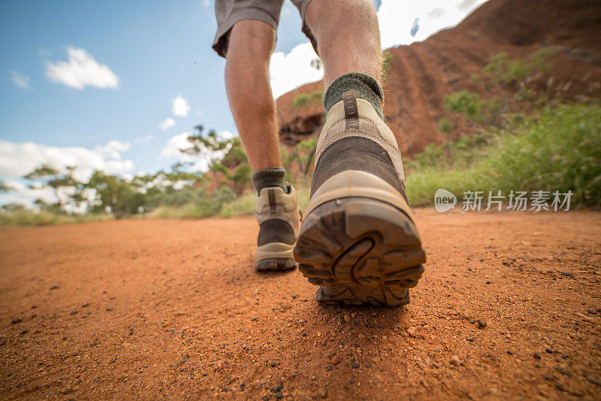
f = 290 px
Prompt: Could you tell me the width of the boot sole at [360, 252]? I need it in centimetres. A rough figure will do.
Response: 11 centimetres

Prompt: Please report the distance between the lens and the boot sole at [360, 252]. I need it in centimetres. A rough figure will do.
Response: 25 centimetres

